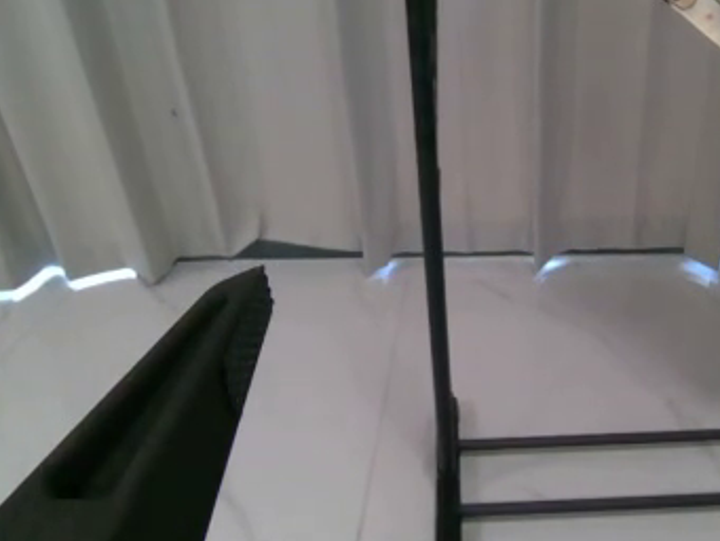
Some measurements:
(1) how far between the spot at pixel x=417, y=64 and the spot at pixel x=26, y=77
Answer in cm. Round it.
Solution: 116 centimeters
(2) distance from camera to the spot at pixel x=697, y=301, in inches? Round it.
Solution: 57 inches
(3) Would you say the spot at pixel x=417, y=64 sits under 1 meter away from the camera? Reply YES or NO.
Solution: YES
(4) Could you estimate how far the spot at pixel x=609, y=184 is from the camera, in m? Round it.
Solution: 1.61 meters
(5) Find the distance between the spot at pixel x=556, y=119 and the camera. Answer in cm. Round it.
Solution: 153 centimeters
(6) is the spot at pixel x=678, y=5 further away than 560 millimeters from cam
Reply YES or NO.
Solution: YES
